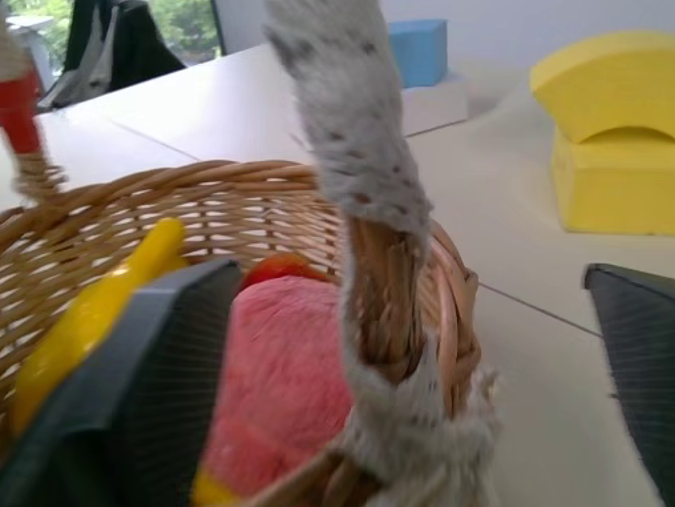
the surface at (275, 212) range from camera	25.3 cm
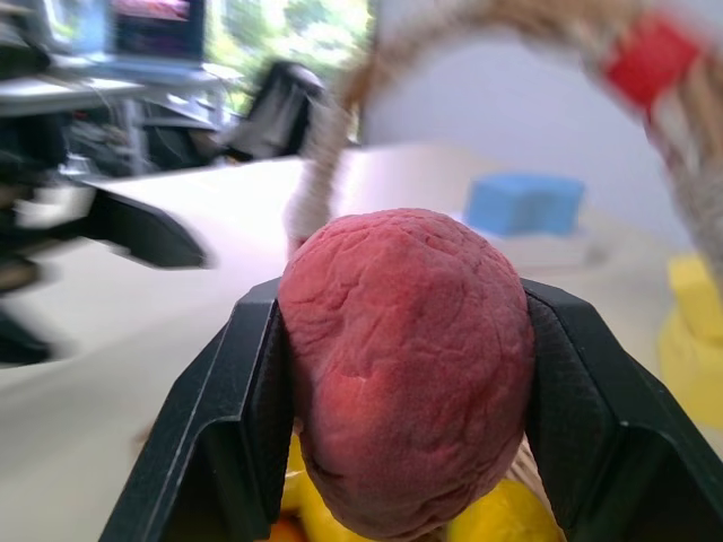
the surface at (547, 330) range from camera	7.3 cm
